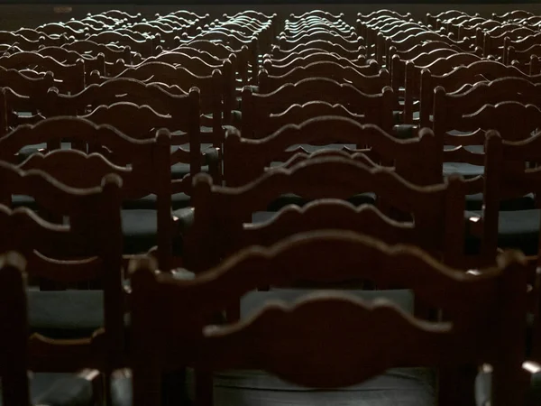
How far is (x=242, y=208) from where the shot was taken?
1.69 meters

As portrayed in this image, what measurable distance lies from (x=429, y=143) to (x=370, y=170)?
56 centimetres

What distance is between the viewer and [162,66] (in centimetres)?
398

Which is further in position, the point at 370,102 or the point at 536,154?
the point at 370,102

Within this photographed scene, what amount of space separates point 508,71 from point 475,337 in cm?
300

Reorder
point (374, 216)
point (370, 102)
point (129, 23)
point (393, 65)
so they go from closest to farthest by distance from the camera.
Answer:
point (374, 216)
point (370, 102)
point (393, 65)
point (129, 23)

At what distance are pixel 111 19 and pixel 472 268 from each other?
24.7 feet

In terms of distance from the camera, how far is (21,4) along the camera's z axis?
13062mm

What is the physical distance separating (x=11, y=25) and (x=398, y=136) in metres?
10.4

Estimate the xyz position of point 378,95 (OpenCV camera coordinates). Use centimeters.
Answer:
(42, -42, 333)

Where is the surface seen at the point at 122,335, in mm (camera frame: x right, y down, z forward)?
(-305, 272, 1756)

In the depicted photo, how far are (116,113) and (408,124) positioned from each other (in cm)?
163

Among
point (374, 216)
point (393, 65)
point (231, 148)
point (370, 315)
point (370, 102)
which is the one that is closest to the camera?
point (370, 315)

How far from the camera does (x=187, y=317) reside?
1.28 m

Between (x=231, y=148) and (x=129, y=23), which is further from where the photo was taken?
(x=129, y=23)

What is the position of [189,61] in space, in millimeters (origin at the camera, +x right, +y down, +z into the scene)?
(-427, -747, 4516)

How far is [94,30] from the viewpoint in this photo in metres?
7.84

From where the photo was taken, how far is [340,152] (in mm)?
2182

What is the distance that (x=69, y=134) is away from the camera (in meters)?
2.69

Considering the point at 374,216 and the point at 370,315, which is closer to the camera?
the point at 370,315

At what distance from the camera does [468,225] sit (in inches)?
113

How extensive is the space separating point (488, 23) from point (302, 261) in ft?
25.1

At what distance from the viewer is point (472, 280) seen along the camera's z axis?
1.27 metres
